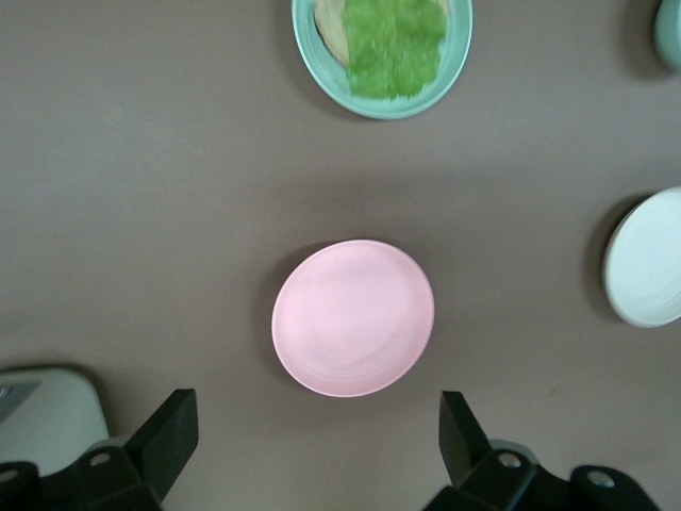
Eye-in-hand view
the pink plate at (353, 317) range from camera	51.4 centimetres
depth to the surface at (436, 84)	46.7 centimetres
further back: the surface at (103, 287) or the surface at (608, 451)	the surface at (608, 451)
